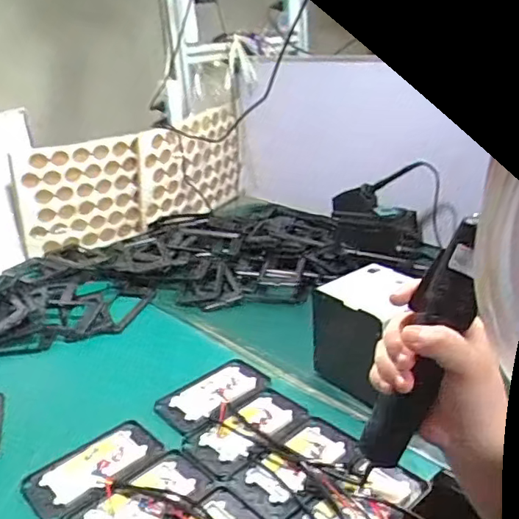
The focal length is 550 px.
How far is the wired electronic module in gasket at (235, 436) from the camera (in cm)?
70.7
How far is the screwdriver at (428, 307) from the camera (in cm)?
39.5
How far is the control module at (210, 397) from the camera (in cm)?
77.7
